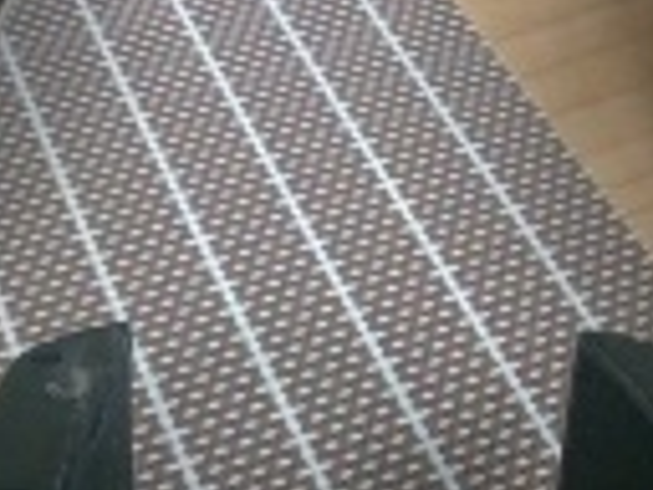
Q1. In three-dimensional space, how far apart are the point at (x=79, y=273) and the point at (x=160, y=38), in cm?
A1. ~4.3cm

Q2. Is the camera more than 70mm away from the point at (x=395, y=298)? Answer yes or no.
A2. yes

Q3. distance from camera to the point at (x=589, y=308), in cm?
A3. ~13.4cm

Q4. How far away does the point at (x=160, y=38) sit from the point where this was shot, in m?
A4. ~0.159m

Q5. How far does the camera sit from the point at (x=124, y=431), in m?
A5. ~0.093m

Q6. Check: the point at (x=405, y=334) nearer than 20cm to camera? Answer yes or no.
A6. yes

